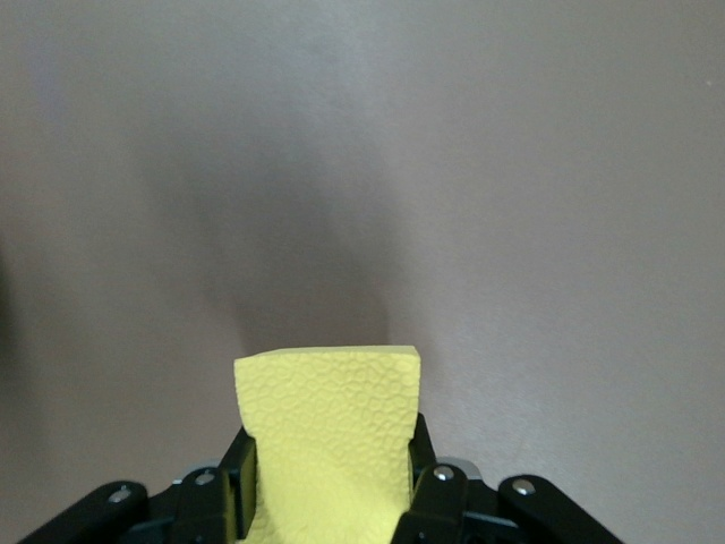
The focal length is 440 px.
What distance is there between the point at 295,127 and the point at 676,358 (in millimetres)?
230

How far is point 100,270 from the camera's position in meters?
0.236

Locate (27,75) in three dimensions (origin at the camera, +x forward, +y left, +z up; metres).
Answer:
(0.243, 0.189, 0.111)

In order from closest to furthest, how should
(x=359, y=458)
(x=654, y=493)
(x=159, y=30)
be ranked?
(x=359, y=458)
(x=654, y=493)
(x=159, y=30)

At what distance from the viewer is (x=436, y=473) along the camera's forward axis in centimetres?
11.4

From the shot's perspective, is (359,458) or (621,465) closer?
(359,458)

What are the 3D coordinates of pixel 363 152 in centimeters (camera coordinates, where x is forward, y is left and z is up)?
(23.2, 0.1, 6.4)

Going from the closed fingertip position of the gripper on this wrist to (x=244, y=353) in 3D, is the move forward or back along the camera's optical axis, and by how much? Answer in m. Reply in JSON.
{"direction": "forward", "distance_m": 0.069}

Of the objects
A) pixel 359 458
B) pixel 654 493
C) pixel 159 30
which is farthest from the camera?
pixel 159 30

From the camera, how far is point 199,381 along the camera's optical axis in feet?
0.765

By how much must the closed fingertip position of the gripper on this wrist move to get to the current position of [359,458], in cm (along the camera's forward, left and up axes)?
(-2.9, -0.9, 0.3)

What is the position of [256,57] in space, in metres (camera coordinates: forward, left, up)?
(0.237, 0.059, 0.118)

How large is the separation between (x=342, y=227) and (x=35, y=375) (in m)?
0.187

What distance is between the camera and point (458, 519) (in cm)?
9.3

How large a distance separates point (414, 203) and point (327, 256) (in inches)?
2.09

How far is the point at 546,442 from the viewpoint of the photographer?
22.2cm

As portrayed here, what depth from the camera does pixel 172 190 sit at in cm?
23.7

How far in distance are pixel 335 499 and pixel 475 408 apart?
112mm

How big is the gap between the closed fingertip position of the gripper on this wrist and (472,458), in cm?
9.6

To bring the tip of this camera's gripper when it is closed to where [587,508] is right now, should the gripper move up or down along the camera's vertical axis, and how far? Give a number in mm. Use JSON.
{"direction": "down", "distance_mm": 59}

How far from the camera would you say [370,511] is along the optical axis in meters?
0.134

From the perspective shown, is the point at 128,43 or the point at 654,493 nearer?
the point at 654,493

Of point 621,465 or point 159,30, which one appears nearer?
point 621,465

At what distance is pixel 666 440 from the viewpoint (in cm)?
21.9

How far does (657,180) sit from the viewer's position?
223 mm

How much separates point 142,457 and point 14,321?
0.335 feet

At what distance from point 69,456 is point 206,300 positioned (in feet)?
0.373
